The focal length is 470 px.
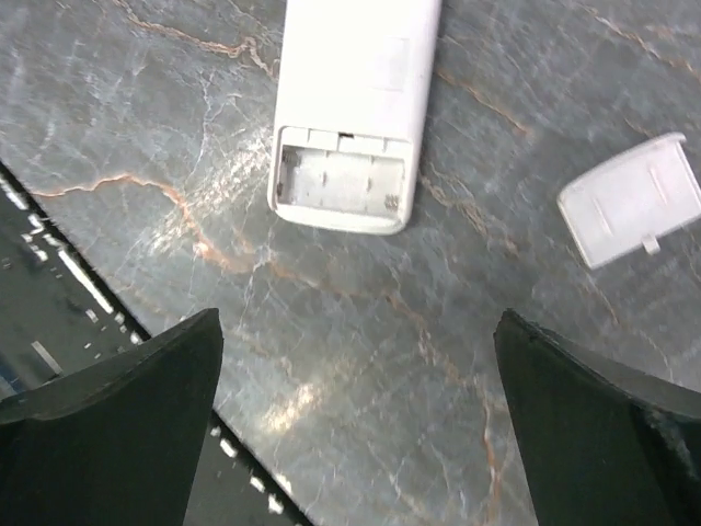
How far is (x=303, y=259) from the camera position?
0.195m

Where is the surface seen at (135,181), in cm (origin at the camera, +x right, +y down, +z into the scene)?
(-8.9, -3.4, 19.8)

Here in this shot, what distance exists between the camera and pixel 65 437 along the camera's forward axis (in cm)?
7.1

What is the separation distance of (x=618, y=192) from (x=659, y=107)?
0.035 m

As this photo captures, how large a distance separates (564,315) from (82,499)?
171mm

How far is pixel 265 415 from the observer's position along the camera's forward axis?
20.6cm

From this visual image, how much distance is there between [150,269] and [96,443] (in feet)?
0.434

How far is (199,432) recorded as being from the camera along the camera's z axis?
0.423 ft

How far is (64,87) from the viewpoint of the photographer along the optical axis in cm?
19.5

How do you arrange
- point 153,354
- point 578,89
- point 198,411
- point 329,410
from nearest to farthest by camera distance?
point 153,354 < point 198,411 < point 578,89 < point 329,410

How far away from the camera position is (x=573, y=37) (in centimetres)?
17.3

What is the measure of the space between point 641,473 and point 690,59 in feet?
0.552

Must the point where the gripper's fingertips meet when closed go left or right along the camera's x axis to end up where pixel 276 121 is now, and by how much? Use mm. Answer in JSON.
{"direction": "left", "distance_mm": 29}

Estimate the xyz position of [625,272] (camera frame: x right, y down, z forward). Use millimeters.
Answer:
(109, 4, 183)

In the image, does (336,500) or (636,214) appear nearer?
(636,214)

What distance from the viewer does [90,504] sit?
0.256ft

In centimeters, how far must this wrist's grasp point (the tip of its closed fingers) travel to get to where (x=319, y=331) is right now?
5.3

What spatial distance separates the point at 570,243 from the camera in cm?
18.4

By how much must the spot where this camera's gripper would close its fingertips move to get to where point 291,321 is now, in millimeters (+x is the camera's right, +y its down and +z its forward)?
(-27, 7, 49)

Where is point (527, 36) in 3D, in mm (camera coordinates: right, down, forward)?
(66, -85, 175)

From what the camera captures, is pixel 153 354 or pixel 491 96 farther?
pixel 491 96

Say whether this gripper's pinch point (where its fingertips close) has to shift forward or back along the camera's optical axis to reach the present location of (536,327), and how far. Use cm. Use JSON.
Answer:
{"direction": "back", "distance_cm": 2.8}

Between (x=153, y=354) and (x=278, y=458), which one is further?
(x=278, y=458)

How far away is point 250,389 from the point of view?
205 millimetres

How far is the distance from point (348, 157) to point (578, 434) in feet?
0.401

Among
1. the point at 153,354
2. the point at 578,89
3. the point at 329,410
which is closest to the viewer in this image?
the point at 153,354

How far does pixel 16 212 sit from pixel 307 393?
5.75 inches
